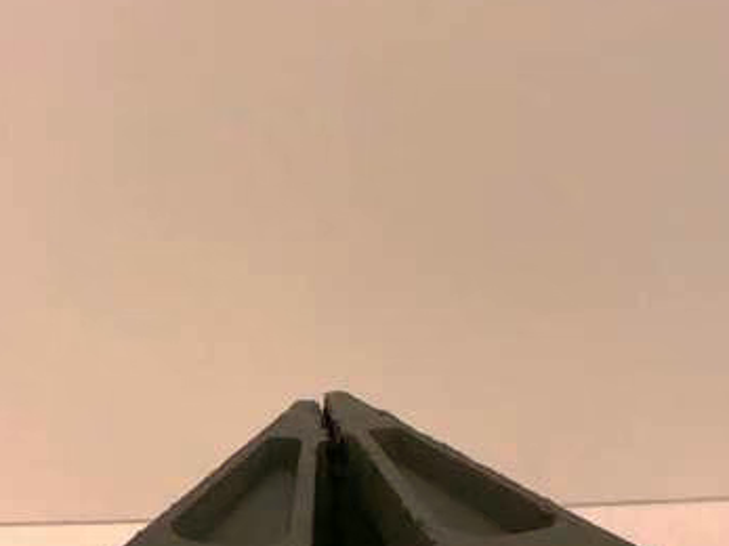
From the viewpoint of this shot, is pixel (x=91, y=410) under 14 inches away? no
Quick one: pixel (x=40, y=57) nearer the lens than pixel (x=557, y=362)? yes
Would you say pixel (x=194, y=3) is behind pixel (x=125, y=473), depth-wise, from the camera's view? no
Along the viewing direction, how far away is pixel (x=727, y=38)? about 23.5 inches
